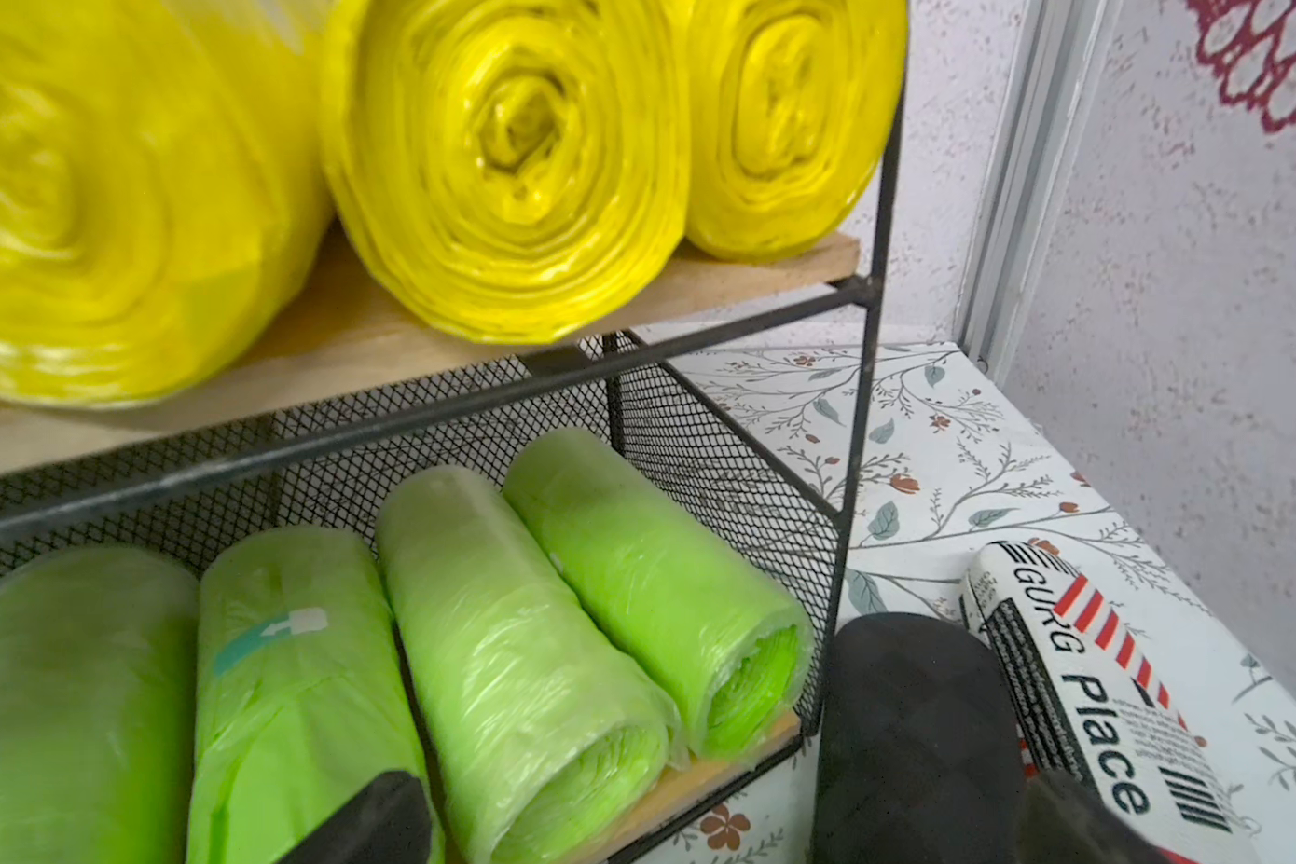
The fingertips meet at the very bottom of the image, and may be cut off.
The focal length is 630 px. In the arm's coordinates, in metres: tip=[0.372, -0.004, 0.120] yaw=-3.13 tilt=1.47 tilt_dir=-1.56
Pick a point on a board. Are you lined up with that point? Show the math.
Board: pixel (318, 363)
Going straight down, the gripper lands: below the picture
Offset right in the picture ≈ -0.058 m
Offset up in the picture ≈ 0.026 m
Picture right, in the arm's axes = (cos(yaw), sin(yaw)) = (cos(-3.13), sin(-3.13)) = (-1.000, -0.012)
Picture up, in the arm's axes = (-sin(yaw), cos(yaw)) = (0.012, -1.000)
Move = offset right × picture right + offset up × picture up = -0.058 × (-1.000, -0.012) + 0.026 × (0.012, -1.000) = (0.058, -0.025) m
New position = tip + move = (0.372, -0.004) + (0.058, -0.025) = (0.430, -0.029) m
Length of the move = √(0.058² + (-0.025)²) = 0.063 m
Lined up (within 0.02 m)? 0.063 ≥ 0.02, so no
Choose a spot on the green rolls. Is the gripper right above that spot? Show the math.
Green rolls: pixel (530, 673)
Going straight down, the gripper lands: below the picture
Offset right in the picture ≈ -0.054 m
Offset up in the picture ≈ 0.064 m
Picture right, in the arm's axes = (cos(yaw), sin(yaw)) = (cos(-3.13), sin(-3.13)) = (-1.000, -0.012)
Picture up, in the arm's axes = (-sin(yaw), cos(yaw)) = (0.012, -1.000)
Move = offset right × picture right + offset up × picture up = -0.054 × (-1.000, -0.012) + 0.064 × (0.012, -1.000) = (0.055, -0.063) m
New position = tip + move = (0.372, -0.004) + (0.055, -0.063) = (0.427, -0.067) m
Length of the move = √(0.055² + (-0.063)²) = 0.084 m
Lined up (within 0.02 m)? 0.084 ≥ 0.02, so no
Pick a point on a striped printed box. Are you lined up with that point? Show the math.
Striped printed box: pixel (1112, 702)
Going straight down, the gripper lands: below the picture
Offset right in the picture ≈ 0.124 m
Offset up in the picture ≈ 0.078 m
Picture right, in the arm's axes = (cos(yaw), sin(yaw)) = (cos(-3.13), sin(-3.13)) = (-1.000, -0.012)
Picture up, in the arm's axes = (-sin(yaw), cos(yaw)) = (0.012, -1.000)
Move = offset right × picture right + offset up × picture up = 0.124 × (-1.000, -0.012) + 0.078 × (0.012, -1.000) = (-0.123, -0.079) m
New position = tip + move = (0.372, -0.004) + (-0.123, -0.079) = (0.249, -0.083) m
Length of the move = √((-0.123)² + (-0.079)²) = 0.146 m
Lined up (within 0.02 m)? 0.146 ≥ 0.02, so no
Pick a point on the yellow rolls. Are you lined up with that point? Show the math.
Yellow rolls: pixel (502, 120)
Going straight down, the gripper lands: below the picture
Offset right in the picture ≈ -0.029 m
Offset up in the picture ≈ 0.032 m
Picture right, in the arm's axes = (cos(yaw), sin(yaw)) = (cos(-3.13), sin(-3.13)) = (-1.000, -0.012)
Picture up, in the arm's axes = (-sin(yaw), cos(yaw)) = (0.012, -1.000)
Move = offset right × picture right + offset up × picture up = -0.029 × (-1.000, -0.012) + 0.032 × (0.012, -1.000) = (0.029, -0.032) m
New position = tip + move = (0.372, -0.004) + (0.029, -0.032) = (0.401, -0.036) m
Length of the move = √(0.029² + (-0.032)²) = 0.043 m
Lined up (within 0.02 m)? 0.043 ≥ 0.02, so no
